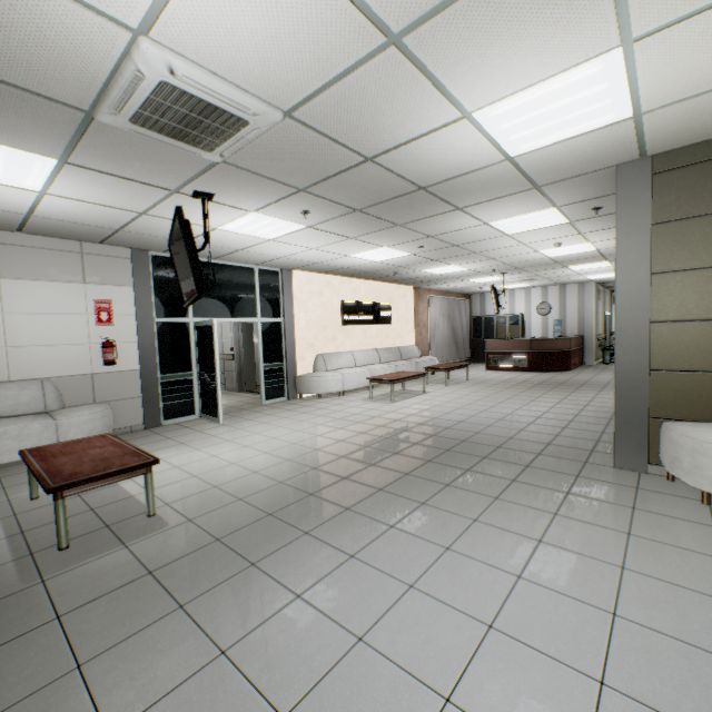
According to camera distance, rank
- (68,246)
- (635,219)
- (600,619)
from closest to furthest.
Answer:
(600,619), (635,219), (68,246)

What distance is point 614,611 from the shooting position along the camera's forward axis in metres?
2.00

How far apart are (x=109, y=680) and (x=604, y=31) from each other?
14.2 feet

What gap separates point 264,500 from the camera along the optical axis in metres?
3.53

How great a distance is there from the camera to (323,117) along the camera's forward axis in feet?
9.05

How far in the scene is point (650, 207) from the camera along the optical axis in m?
3.62

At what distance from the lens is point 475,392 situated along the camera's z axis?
912cm

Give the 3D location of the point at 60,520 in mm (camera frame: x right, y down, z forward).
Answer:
(-2312, 1285, 2787)

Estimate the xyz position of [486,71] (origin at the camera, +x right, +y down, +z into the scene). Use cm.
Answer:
(86, -187, 234)

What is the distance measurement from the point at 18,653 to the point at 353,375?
788cm

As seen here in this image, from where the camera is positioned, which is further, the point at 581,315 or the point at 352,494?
the point at 581,315

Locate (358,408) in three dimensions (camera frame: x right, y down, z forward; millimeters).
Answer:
(60, 1135, 7645)

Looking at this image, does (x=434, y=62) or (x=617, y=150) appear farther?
(x=617, y=150)

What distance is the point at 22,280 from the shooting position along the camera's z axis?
5312mm

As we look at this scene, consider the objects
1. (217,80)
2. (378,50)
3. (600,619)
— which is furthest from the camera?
(217,80)

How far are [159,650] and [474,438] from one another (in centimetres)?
438

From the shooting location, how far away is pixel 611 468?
3.96 m

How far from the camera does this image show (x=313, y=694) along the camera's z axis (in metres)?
1.60

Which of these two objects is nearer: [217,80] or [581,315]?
[217,80]

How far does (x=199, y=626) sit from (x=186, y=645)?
0.40 feet

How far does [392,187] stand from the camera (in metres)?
4.14

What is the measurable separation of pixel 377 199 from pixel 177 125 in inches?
96.3

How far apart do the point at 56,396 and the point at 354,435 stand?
4600mm
